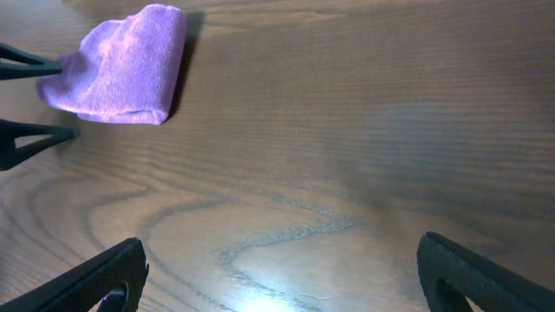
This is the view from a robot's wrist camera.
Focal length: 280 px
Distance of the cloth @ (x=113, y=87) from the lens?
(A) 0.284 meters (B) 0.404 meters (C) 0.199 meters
A
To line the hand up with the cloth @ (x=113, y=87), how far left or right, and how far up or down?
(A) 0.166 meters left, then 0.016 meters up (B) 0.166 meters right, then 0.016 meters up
A
